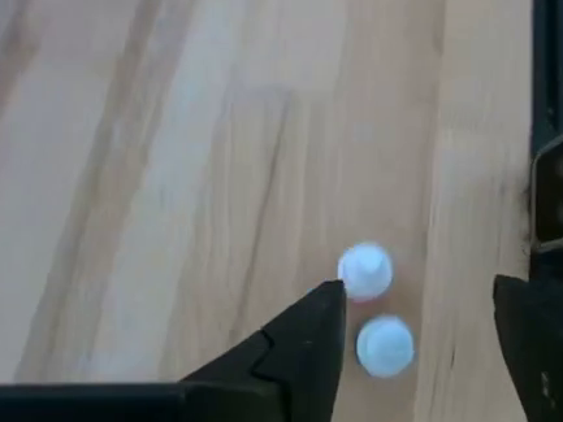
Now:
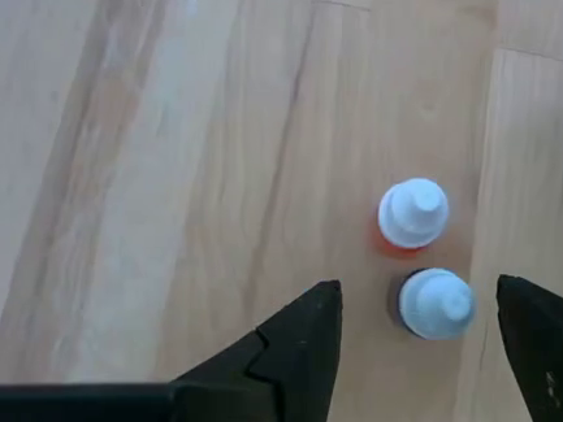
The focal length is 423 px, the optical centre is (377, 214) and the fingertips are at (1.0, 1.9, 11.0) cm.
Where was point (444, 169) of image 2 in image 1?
[396, 230]
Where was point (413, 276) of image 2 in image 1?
[367, 324]
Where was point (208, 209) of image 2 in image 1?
[199, 272]
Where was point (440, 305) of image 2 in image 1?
[384, 349]
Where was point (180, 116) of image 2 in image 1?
[174, 193]
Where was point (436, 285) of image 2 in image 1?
[381, 332]
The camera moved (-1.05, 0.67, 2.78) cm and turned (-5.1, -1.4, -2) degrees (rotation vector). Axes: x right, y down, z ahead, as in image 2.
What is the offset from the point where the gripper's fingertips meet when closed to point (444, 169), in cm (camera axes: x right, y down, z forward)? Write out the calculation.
In image 1: (396, 230)
Lens distortion: small
Without the rotation = (396, 230) rotated by (5.1, 1.4, 2) degrees = (406, 193)
Shift in x = 406 - 444 = -38 px
Pixels from centre = 406 - 377 = 29 px
Depth = (focal length · move right - pixels from centre · move ahead) / shift = (423 · (-1.05) - 29 · 2.78) / (-38) = (-444.15 - 80.62) / (-38) = -524.77 / (-38) = 13.8 cm
Right of the camera = (x - centre x) · depth / focal length = (444 - 377) · 13.8 / 423 = 2.2 cm
Down from the camera = (y - centre y) · depth / focal length = (169 - 214) · 13.8 / 423 = -1.5 cm
From the fingertips = (right, down, depth) - fingertips = (2.2, -1.5, 13.8) - (1.0, 1.9, 11.0) = (1.2, -3.4, 2.8) cm
Between the fingers? no
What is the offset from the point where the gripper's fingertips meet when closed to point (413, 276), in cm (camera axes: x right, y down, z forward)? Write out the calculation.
In image 1: (367, 324)
Lens distortion: small
Without the rotation = (367, 324) rotated by (5.1, 1.4, 2) degrees = (374, 284)
Shift in x = 374 - 413 = -39 px
Pixels from centre = 374 - 377 = -3 px
Depth = (focal length · move right - pixels from centre · move ahead) / shift = (423 · (-1.05) - (-3) · 2.78) / (-39) = (-444.15 - (-8.34)) / (-39) = -435.81 / (-39) = 11.2 cm
Right of the camera = (x - centre x) · depth / focal length = (413 - 377) · 11.2 / 423 = 1.0 cm
Down from the camera = (y - centre y) · depth / focal length = (276 - 214) · 11.2 / 423 = 1.6 cm
From the fingertips = (right, down, depth) - fingertips = (1.0, 1.6, 11.2) - (1.0, 1.9, 11.0) = (0.0, -0.3, 0.2) cm
Between the fingers? yes
